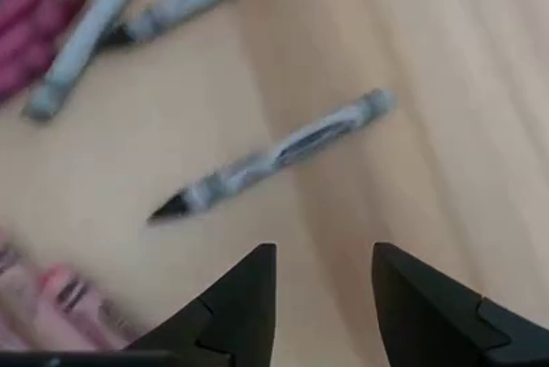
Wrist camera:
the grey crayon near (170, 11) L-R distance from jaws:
5.1 cm to the left.
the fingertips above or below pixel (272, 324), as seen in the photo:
Above.
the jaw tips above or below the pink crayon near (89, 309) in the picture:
Above.
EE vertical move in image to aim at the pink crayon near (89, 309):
Down.
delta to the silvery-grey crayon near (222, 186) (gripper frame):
3.3 cm to the left, 0.1 cm up, 4.6 cm forward.
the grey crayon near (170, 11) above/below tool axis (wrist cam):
5.8 cm up.
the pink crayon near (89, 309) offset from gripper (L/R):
7.4 cm to the left.
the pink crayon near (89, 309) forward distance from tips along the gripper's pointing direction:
2.2 cm.
